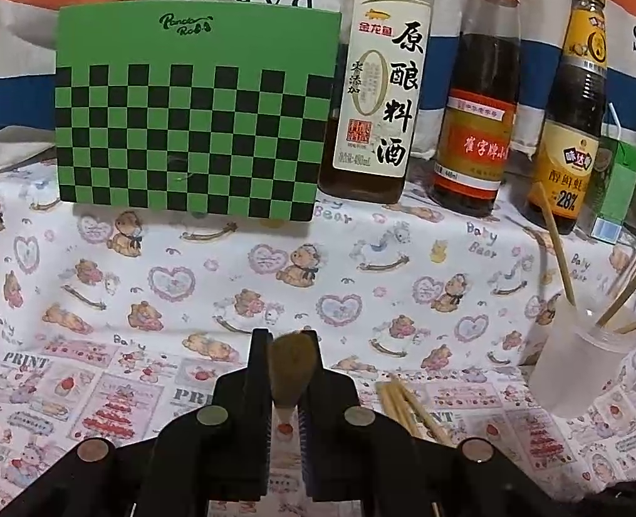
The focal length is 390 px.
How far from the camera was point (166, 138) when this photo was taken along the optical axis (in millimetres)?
210

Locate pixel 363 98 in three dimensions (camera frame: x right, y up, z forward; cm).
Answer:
(3.5, 11.6, 26.4)

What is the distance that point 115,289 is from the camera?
276mm

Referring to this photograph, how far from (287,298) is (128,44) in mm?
215

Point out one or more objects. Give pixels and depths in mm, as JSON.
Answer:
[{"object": "green checkered board", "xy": [193, 118], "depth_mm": 206}, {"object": "bottles", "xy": [375, 74], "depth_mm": 256}]

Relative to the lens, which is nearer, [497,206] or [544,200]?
[544,200]

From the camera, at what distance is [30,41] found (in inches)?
8.32

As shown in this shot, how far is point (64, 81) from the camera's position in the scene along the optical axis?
0.593ft

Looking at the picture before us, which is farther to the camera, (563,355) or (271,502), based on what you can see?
(563,355)

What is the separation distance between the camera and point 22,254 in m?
0.250

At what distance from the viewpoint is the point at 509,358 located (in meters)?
0.368

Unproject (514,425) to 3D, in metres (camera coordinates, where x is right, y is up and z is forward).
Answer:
(0.179, -0.150, 0.292)

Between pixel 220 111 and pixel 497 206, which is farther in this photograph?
pixel 497 206

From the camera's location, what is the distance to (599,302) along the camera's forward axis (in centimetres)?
33.1

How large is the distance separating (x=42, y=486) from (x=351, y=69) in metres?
0.283

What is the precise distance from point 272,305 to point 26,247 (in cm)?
21.2

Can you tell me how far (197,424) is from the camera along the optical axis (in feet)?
0.233

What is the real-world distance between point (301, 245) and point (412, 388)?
16.7cm
